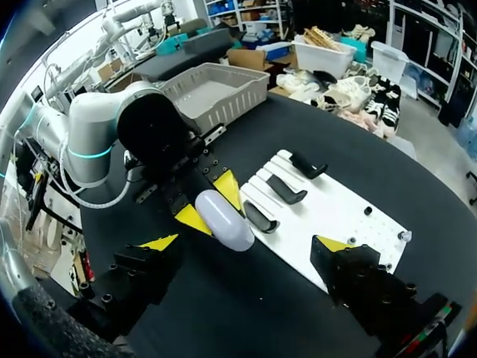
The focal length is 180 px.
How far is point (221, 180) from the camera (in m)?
0.153
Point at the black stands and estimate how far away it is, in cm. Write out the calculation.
Location: (285, 191)
Opposite edges: (265, 181), (302, 200)
Apparent size = √((302 - 265)² + (200 - 181)²) = 42 px
Actual size ≈ 6.4 cm
Depth = focal length × actual size / apparent size = 180 × 6.4 / 42 = 27.4 cm
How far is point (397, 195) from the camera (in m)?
0.242
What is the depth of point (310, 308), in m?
0.179
